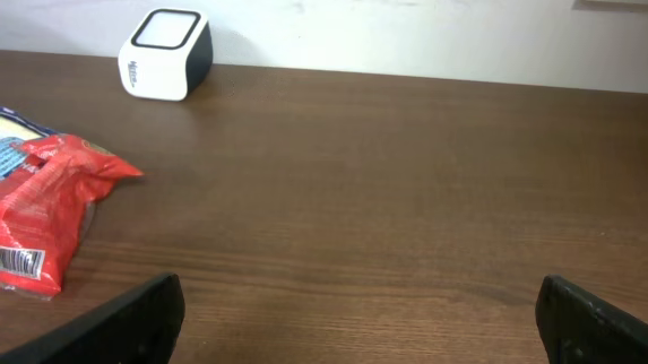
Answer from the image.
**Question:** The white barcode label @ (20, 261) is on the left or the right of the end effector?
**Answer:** Left.

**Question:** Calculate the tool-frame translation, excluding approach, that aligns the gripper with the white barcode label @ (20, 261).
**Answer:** Move the gripper 9.1 inches left and 3.8 inches down.

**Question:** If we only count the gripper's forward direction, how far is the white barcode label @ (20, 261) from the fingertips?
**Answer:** Close to 4.9 inches.

